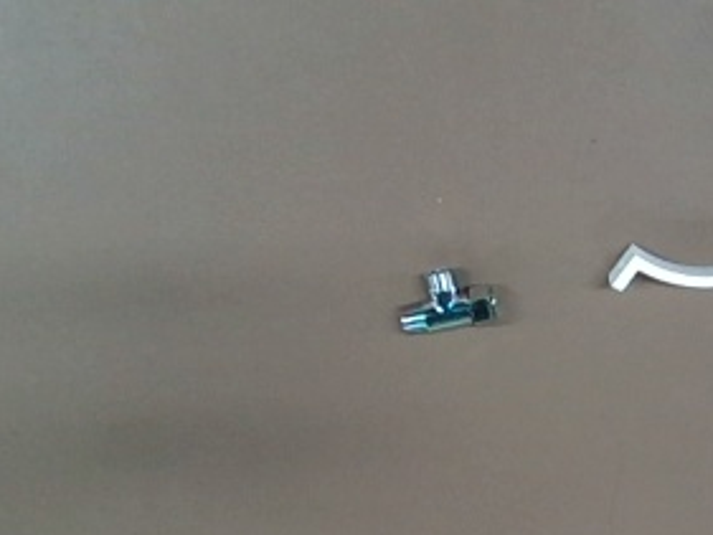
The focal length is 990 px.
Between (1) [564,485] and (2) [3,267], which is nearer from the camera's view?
(1) [564,485]

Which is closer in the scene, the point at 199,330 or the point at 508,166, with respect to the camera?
the point at 508,166

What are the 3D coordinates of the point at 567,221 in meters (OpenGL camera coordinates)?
(0.130, 0.028, -0.599)

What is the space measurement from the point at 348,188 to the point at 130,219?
0.140 m

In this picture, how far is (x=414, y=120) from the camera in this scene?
1.987ft

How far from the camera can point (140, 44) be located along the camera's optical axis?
0.629 m

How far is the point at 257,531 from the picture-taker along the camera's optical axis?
0.677 meters

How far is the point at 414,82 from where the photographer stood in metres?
0.601

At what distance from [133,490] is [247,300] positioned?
6.21 inches

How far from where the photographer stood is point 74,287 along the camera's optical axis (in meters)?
0.667

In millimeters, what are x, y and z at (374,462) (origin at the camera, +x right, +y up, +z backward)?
(13, -129, -652)

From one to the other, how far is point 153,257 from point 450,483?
23.9 cm

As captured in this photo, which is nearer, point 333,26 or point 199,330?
point 333,26

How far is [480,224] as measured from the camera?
0.609 metres

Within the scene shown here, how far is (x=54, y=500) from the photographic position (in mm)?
700

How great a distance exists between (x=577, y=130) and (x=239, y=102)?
0.205 metres

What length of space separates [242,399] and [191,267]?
0.091 m

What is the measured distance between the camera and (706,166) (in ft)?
1.890

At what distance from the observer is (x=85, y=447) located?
2.256ft

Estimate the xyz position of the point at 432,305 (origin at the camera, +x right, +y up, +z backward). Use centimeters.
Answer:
(4.8, -2.4, -61.1)

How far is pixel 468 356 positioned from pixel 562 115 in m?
0.162
